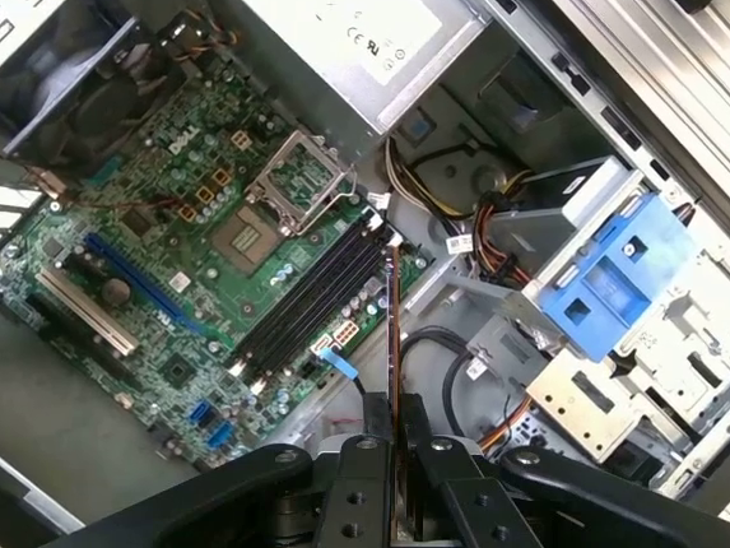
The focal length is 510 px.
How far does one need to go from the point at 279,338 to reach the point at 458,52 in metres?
0.236

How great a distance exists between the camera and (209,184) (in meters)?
0.373

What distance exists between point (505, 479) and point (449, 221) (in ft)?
0.990

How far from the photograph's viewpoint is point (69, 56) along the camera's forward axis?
0.231m

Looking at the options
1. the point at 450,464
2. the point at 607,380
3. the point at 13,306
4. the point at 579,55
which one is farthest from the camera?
the point at 13,306

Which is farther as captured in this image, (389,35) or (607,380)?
(607,380)

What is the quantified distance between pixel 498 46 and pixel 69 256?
323 mm

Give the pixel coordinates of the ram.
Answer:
(393,329)

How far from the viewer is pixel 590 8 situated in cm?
40.6

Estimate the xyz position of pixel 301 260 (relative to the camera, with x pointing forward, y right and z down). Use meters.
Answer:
(0.386, -0.049, -0.010)

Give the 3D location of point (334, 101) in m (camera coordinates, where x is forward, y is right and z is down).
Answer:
(0.257, -0.016, -0.088)

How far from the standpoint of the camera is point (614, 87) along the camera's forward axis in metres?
0.243

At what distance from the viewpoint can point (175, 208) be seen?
37.2 cm

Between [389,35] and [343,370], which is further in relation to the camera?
[343,370]

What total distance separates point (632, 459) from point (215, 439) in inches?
11.22

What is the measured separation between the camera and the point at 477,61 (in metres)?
0.311

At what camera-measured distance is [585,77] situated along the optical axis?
24.5cm

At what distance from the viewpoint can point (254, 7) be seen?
0.774ft
